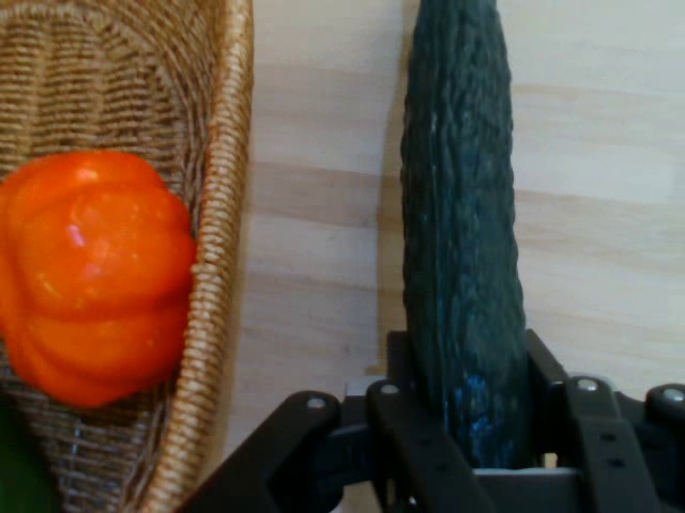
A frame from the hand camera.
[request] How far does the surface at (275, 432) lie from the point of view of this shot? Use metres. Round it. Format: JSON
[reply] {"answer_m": 0.12}
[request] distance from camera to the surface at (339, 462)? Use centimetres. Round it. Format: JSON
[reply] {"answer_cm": 13}
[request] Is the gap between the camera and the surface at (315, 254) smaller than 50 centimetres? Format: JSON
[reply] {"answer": true}
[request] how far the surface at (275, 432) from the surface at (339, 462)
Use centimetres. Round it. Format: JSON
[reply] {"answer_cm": 2}
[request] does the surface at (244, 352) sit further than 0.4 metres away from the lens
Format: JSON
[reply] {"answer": false}
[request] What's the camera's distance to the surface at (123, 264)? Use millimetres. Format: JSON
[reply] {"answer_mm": 185}
